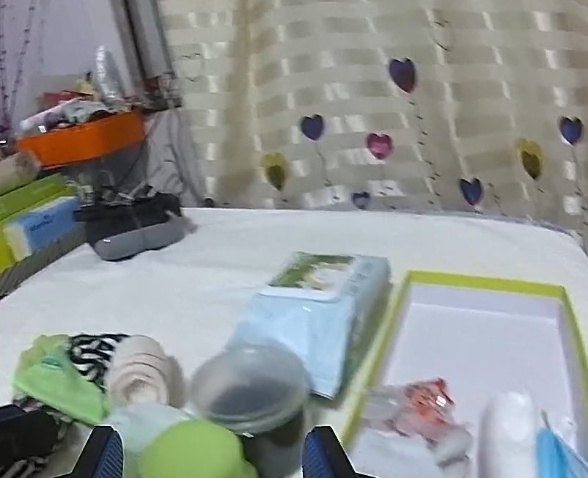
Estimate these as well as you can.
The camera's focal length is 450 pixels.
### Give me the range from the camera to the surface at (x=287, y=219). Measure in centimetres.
Close to 67.1 cm.

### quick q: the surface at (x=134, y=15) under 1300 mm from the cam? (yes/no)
Yes

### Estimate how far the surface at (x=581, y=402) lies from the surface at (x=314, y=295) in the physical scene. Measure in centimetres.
approx 20.4 cm

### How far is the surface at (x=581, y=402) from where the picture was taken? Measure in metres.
It's roughly 0.245 m from the lens.

